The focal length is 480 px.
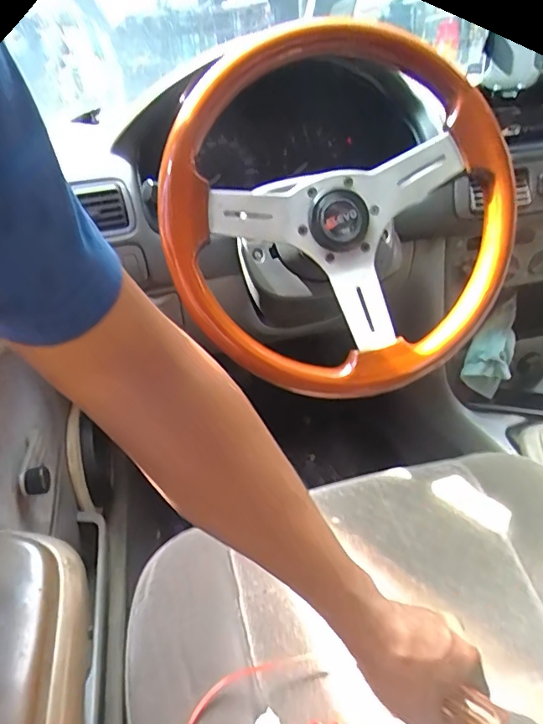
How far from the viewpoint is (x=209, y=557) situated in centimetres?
53.8

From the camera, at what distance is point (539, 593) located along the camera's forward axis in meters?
0.507

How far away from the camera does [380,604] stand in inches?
13.55

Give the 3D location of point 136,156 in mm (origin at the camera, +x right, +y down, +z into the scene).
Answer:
(-161, -245, 575)

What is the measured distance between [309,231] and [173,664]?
0.428 meters

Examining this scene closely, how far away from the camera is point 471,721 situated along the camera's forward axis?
0.345 meters

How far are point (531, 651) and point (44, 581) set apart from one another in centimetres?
46.0

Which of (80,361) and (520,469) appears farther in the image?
(520,469)

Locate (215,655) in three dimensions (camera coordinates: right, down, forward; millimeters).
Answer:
(-53, 280, 461)

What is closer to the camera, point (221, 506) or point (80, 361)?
point (80, 361)

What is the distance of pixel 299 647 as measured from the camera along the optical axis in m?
0.480

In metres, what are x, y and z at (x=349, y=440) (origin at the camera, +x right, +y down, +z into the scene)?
(0.166, 0.167, 1.032)

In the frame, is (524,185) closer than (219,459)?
No

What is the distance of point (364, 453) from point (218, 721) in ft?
2.121

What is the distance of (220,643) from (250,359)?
282 millimetres

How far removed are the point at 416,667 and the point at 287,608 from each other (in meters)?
0.200

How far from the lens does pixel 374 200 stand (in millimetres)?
459

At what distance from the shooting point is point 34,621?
349 mm

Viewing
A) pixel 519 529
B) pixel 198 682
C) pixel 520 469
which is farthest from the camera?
pixel 520 469

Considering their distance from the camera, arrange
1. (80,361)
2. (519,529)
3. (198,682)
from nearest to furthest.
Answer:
(80,361) < (198,682) < (519,529)

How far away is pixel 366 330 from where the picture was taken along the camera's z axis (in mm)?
462

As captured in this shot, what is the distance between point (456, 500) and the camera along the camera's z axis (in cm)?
58.2

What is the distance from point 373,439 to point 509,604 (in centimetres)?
50.4
